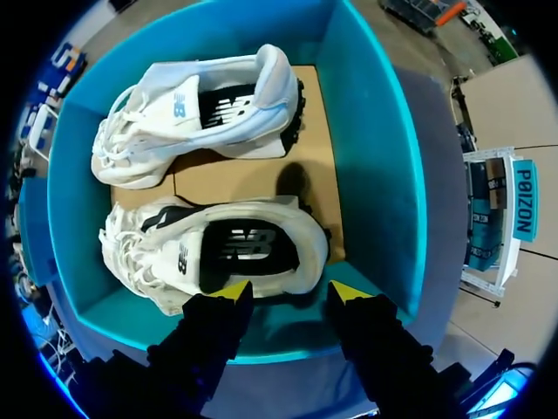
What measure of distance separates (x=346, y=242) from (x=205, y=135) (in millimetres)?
194

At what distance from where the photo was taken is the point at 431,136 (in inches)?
9.26

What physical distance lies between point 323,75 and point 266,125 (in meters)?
0.136

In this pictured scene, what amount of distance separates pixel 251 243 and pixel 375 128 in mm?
148

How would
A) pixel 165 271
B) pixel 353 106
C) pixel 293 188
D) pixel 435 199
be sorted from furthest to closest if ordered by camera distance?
pixel 435 199
pixel 293 188
pixel 353 106
pixel 165 271

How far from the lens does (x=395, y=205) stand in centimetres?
11.4

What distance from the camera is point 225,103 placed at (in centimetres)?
15.8

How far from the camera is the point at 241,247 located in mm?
172

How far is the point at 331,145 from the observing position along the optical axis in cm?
21.7

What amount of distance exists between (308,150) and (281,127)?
70mm

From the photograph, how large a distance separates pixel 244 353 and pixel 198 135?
0.516 feet

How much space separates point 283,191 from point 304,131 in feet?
0.266

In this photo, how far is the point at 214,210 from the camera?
0.117m

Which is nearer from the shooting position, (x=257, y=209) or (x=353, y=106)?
(x=257, y=209)

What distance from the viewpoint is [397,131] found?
95mm

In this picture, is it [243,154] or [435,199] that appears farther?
[435,199]

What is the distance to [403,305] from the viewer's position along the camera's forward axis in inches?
4.24

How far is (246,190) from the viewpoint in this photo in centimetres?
21.3

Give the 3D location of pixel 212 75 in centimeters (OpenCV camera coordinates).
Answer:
(-7.6, -13.4, 12.7)

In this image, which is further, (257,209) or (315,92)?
(315,92)

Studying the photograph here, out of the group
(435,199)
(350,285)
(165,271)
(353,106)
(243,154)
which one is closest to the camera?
(165,271)

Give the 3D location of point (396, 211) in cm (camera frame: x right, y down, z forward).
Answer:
(7.4, -0.2, 11.4)

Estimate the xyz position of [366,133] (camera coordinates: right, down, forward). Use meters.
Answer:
(0.063, -0.067, 0.133)
